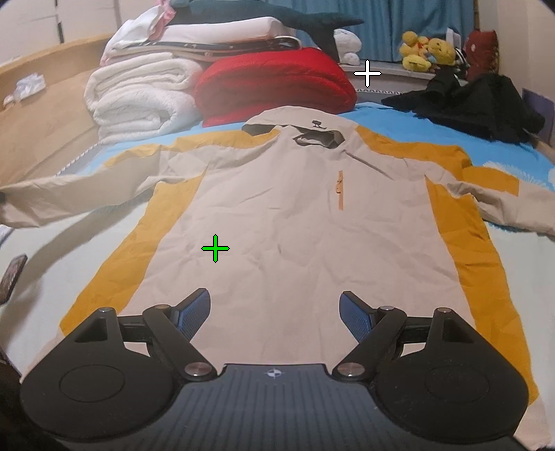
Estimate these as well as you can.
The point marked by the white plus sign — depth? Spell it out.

one hundred ten centimetres

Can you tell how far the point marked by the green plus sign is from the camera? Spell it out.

thirty-seven centimetres

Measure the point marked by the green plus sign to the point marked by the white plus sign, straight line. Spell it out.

one hundred twenty-five centimetres

